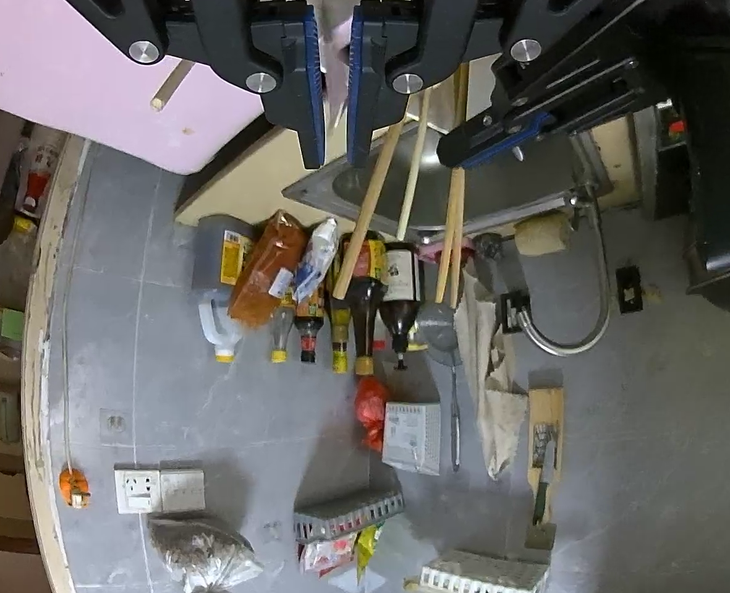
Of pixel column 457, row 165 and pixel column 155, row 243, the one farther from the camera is pixel column 155, row 243.
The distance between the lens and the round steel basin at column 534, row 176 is 59.2 cm.
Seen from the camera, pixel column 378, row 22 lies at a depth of 5.9 cm.
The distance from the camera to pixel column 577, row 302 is 64.3 cm.
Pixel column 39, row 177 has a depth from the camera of 103.9 cm.
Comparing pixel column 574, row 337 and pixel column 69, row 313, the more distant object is pixel column 574, row 337.
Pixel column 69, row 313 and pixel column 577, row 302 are 90.0 cm apart.
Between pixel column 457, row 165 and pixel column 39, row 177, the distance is 163.4 cm.
